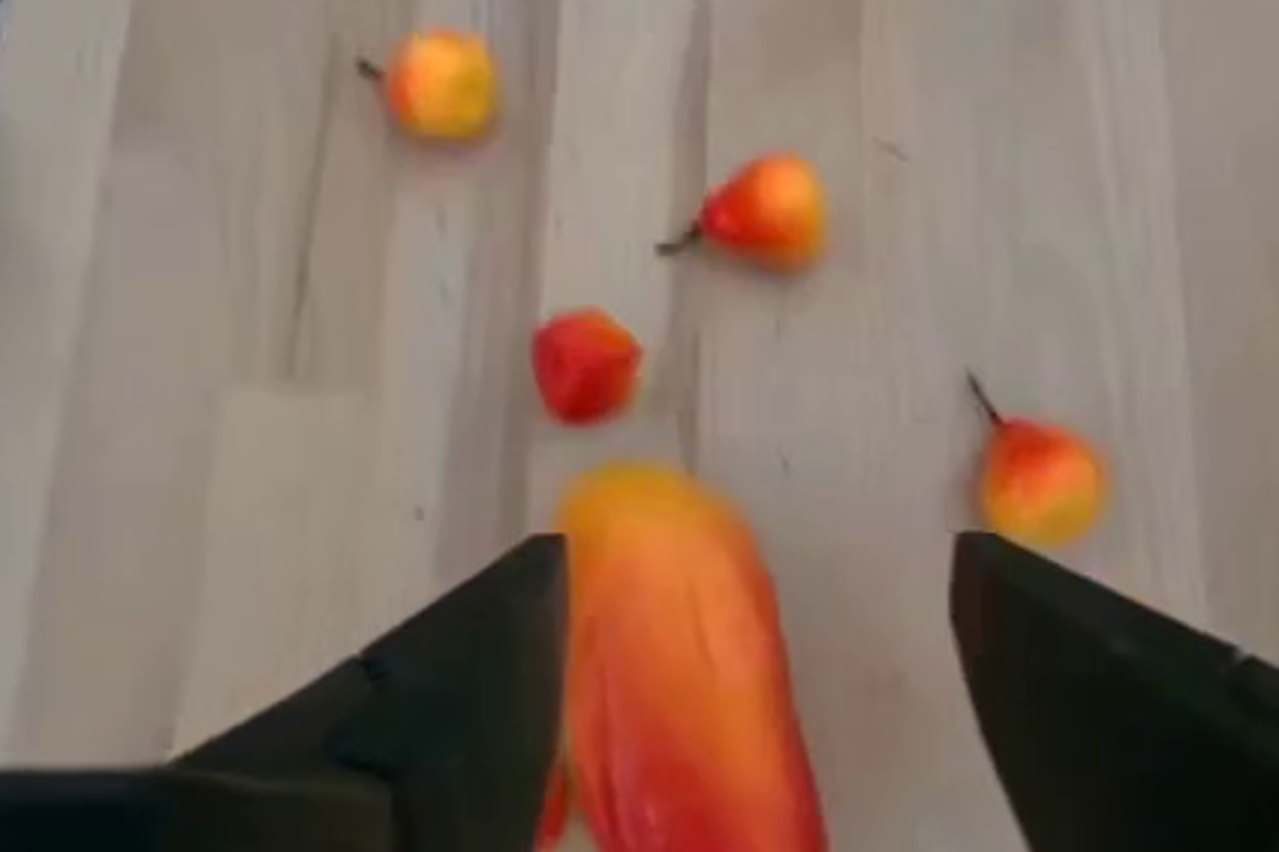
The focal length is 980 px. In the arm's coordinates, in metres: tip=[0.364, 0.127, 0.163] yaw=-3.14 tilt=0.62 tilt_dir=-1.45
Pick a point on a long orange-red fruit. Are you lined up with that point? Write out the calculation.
Long orange-red fruit: pixel (681, 721)
Spot straight below the gripper: (756, 620)
Gap right in the picture ≈ -0.017 m
Gap up in the picture ≈ -0.022 m
Picture right, in the arm's axes = (cos(yaw), sin(yaw)) = (cos(-3.14), sin(-3.14)) = (-1.000, -0.002)
Picture up, in the arm's axes = (-sin(yaw), cos(yaw)) = (0.002, -1.000)
Move = gap right × picture right + gap up × picture up = -0.017 × (-1.000, -0.002) + (-0.022) × (0.002, -1.000) = (0.017, 0.022) m
New position = tip + move = (0.364, 0.127) + (0.017, 0.022) = (0.381, 0.149) m
Length of the move = √(0.017² + 0.022²) = 0.028 m
Lined up (within 0.02 m)? 0.028 ≥ 0.02, so no
